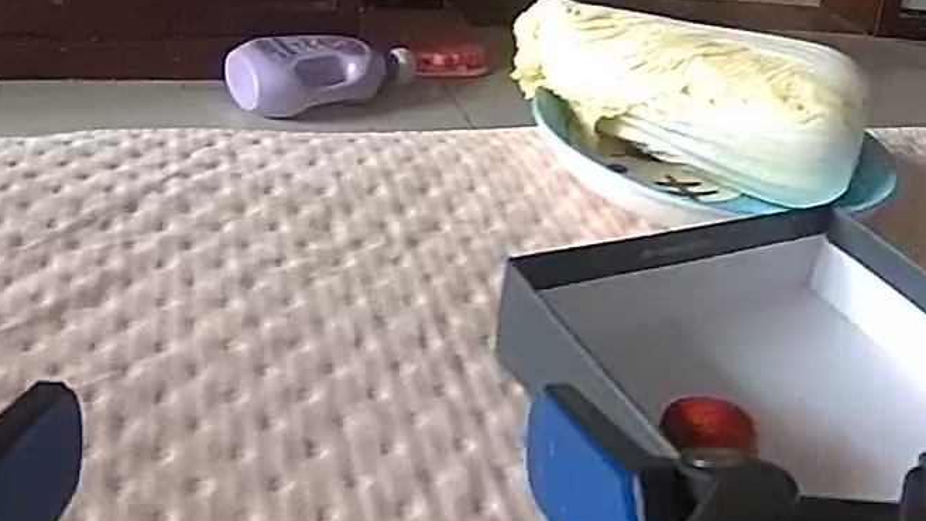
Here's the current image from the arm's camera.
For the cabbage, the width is 7cm.
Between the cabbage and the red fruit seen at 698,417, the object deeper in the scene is the cabbage.
